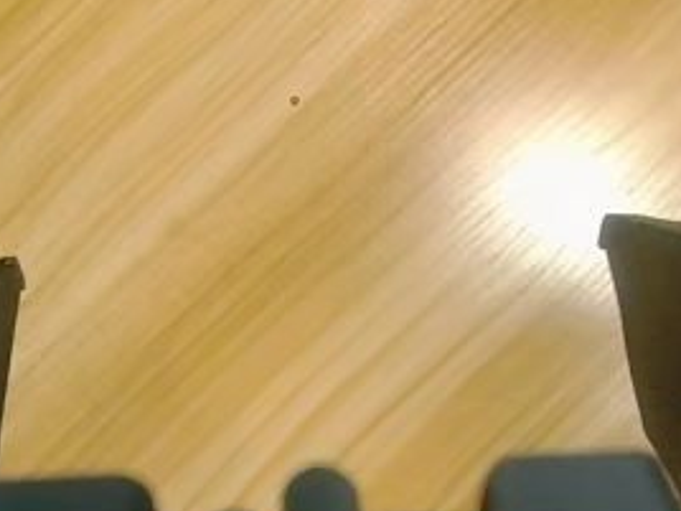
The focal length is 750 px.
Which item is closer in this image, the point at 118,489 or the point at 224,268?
the point at 118,489

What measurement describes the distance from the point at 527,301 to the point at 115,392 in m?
0.173

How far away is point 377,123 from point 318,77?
0.031 meters

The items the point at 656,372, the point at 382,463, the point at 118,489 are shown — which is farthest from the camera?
the point at 382,463

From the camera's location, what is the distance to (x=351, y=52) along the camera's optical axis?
12.61 inches

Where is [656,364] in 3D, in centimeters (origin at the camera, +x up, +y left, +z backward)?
(-1.5, -4.4, -10.6)

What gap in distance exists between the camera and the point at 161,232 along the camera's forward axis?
0.308m

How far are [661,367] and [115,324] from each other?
24.1 centimetres

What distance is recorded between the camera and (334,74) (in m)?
0.319

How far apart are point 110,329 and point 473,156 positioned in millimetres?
166

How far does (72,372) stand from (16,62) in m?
0.129

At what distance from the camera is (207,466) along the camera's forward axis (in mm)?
300

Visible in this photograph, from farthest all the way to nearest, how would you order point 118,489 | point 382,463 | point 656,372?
point 382,463 > point 656,372 > point 118,489

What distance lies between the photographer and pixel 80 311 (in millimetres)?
303

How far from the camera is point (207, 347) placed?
30.5 cm

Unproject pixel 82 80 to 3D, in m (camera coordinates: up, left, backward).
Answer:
(0.072, 0.106, -0.312)

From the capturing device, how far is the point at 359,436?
305mm

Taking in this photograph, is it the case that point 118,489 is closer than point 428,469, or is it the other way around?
point 118,489

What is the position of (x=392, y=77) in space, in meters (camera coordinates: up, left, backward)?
(0.073, -0.021, -0.320)

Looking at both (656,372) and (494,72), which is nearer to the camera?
(656,372)

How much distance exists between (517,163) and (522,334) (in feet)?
0.231

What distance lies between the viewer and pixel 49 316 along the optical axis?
0.302 m

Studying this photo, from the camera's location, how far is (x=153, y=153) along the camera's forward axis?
0.311 m
